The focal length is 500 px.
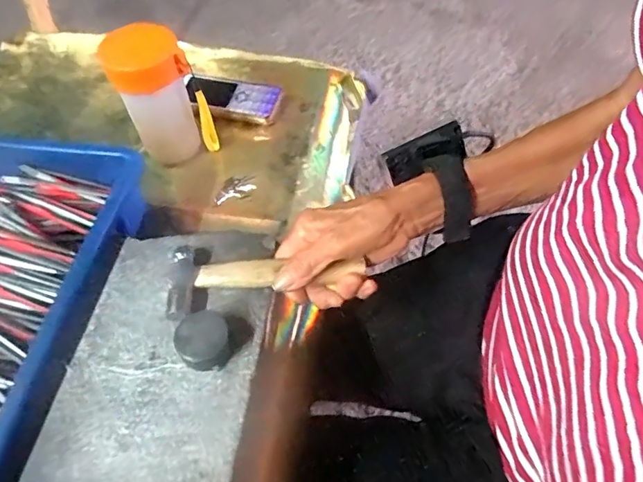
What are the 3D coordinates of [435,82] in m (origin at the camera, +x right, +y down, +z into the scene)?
(0.331, -0.462, 1.451)

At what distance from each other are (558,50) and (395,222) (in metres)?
1.395

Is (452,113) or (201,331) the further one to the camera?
(452,113)

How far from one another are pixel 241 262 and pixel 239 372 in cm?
8.5

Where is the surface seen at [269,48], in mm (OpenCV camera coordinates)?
(-165, -608, 1575)

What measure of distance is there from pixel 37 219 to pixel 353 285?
291 mm

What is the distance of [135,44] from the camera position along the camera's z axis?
46.3 cm

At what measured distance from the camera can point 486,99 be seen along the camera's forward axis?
1382 millimetres

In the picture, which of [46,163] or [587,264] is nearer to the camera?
[587,264]

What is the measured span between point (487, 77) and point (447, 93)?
0.432ft

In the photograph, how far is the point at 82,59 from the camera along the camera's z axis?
652 mm

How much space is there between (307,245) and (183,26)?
163.1 cm

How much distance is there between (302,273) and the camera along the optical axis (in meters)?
0.369

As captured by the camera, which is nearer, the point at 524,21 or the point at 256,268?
the point at 256,268

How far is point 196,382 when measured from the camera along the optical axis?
0.351 meters

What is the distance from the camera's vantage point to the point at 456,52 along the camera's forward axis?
1517 millimetres

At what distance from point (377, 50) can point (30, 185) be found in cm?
127.2

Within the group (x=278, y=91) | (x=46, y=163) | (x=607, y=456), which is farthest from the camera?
(x=278, y=91)

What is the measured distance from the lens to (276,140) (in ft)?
1.866

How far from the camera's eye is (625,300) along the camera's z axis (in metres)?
0.240

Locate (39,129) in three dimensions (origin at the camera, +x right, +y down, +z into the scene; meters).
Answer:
(-0.319, -0.126, 0.564)

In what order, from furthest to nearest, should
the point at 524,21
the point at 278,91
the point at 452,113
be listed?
the point at 524,21
the point at 452,113
the point at 278,91

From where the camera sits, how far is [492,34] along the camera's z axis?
62.50 inches
